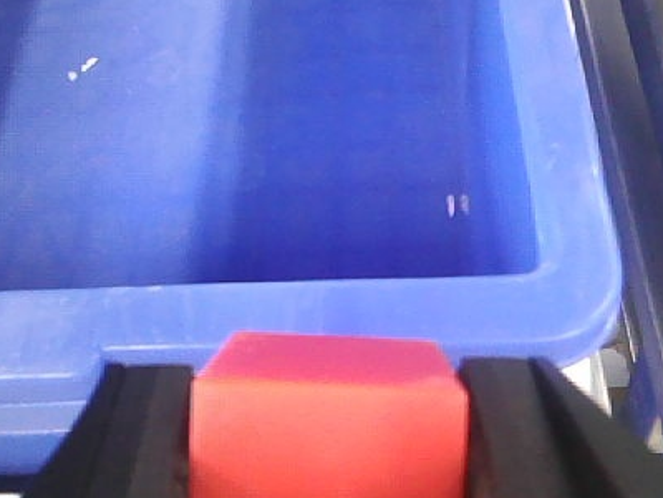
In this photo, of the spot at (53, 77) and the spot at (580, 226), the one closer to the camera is the spot at (580, 226).
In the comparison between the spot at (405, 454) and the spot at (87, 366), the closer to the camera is the spot at (405, 454).
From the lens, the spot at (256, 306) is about 7.4in away.
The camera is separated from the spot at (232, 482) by 3.9in.
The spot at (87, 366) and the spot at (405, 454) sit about 4.2in from each other.
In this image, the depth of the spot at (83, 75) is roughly 18.0in.
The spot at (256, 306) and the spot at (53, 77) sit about 12.7in from each other.
